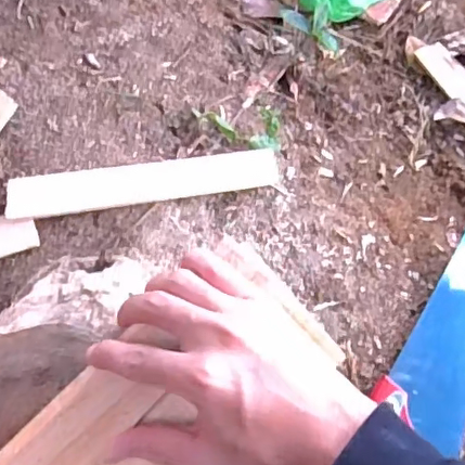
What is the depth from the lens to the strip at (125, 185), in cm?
58.6
